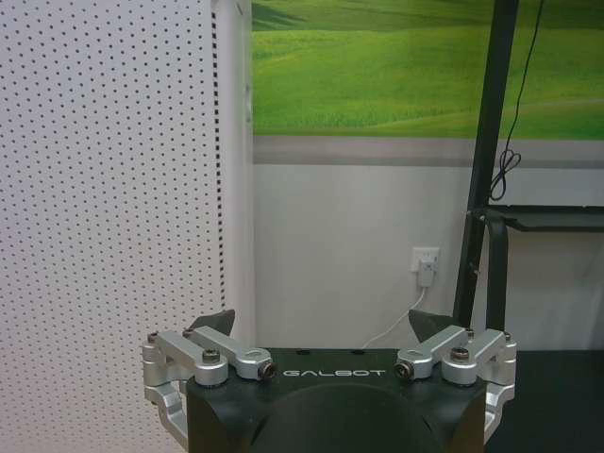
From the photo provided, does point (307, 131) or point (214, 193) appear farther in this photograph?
point (307, 131)

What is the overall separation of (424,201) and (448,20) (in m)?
0.512

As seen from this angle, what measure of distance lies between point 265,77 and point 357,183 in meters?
0.409

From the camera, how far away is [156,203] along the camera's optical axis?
624 mm

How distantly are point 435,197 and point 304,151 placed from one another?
0.432 metres

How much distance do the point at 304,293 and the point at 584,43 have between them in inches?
43.09

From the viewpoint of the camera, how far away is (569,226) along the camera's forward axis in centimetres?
86.8

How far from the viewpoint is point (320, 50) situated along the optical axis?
1043 mm

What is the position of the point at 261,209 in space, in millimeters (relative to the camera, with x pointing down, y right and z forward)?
(-75, -131, 1166)

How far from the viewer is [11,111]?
1.918ft

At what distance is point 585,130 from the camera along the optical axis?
1098 mm

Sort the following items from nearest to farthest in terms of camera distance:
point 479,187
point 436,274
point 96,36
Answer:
point 96,36 → point 479,187 → point 436,274

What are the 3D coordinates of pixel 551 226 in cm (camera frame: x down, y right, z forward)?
(-1.4, 58.4, 86.9)

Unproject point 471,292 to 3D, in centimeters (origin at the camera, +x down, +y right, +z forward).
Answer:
(17.3, 49.0, 108.2)

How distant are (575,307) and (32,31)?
160.3cm

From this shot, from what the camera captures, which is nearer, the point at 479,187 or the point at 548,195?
the point at 479,187

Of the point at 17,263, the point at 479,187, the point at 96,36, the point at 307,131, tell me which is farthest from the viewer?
the point at 307,131

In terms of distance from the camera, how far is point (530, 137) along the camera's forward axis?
1104 mm

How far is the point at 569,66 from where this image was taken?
3.449 ft

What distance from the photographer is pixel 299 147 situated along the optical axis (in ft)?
3.657

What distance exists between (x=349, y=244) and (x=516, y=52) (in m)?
0.730

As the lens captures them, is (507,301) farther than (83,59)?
Yes

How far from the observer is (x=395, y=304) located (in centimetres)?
125.0
